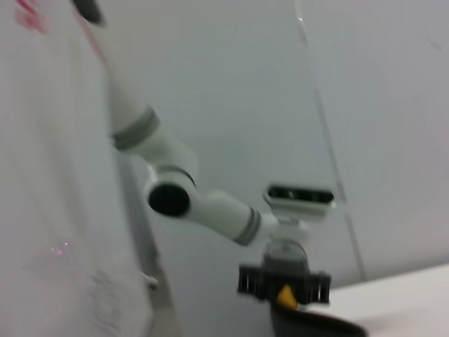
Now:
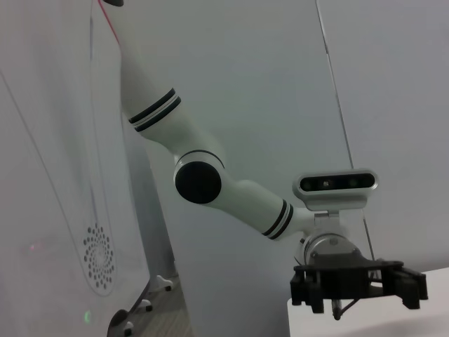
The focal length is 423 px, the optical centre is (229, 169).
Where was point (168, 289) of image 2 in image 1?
[153, 288]
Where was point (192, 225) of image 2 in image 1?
[183, 235]
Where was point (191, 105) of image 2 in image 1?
[179, 115]
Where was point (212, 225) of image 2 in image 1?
[203, 233]
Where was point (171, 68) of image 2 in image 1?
[157, 78]
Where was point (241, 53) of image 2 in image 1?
[227, 62]
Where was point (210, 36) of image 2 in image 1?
[195, 45]
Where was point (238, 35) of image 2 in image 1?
[224, 44]
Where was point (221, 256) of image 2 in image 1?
[213, 264]
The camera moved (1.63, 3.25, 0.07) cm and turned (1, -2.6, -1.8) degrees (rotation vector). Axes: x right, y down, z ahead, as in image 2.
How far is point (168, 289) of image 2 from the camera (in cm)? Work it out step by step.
Same point in image 1: (153, 288)
Lens distortion: small
Corrected for the turn = (153, 288) rotated by (-1, 2.6, 1.8) degrees = (169, 293)
Disparity in y = 293 - 289 = 4 px, too small to triangulate
Depth by eye: about 370.4 cm
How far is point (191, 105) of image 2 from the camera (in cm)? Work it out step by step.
Same point in image 1: (179, 115)
Lens distortion: small
Corrected for the turn = (179, 115) rotated by (-1, 2.6, 1.8) degrees = (200, 121)
Disparity in y = 121 - 105 = 16 px
Pixels from centre = 121 - 169 = -48 px
Depth = (focal length * move down - pixels from centre * move ahead) / disparity = (423 * 3.25 - (-48) * 0.07) / 16 = (1374.75 - (-3.36)) / 16 = 1378.11 / 16 = 86.1 cm
